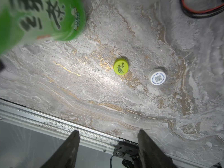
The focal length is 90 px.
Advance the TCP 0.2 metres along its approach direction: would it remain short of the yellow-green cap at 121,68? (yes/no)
no

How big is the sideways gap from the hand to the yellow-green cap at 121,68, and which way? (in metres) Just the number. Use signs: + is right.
+0.022

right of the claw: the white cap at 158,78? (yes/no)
yes

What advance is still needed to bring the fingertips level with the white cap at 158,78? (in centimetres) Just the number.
11.0

